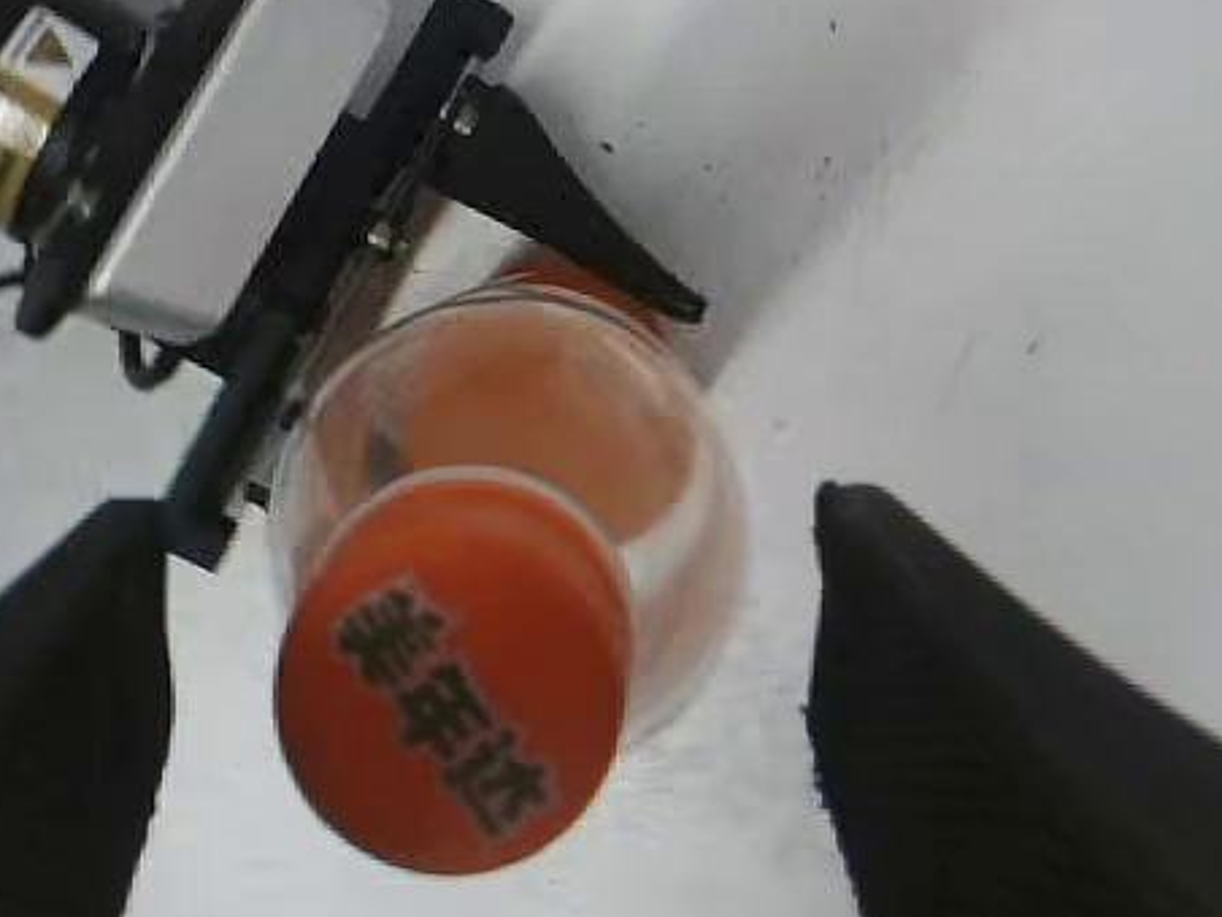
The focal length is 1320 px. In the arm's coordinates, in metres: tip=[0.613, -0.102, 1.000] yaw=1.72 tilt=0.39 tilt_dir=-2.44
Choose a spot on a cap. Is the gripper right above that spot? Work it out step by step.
Cap: pixel (450, 672)
Going straight down, the gripper lands at: (494, 601)
Error right in the image ~ -0.001 m
Error up in the image ~ -0.001 m
Image right, in the arm's axes = (cos(yaw), sin(yaw)) = (cos(1.72), sin(1.72)) = (-0.149, 0.989)
Image up, in the arm's axes = (-sin(yaw), cos(yaw)) = (-0.989, -0.149)
Move = error right * image right + error up * image up = -0.001 * (-0.149, 0.989) + (-0.001) * (-0.989, -0.149) = (0.001, -0.001) m
Goal = tip + move = (0.613, -0.102) + (0.001, -0.001) = (0.614, -0.103) m
Distance to move = sqrt(0.001**2 + (-0.001)**2) = 0.001 m
Lined up (within 0.02 m)? 0.001 < 0.02, so yes
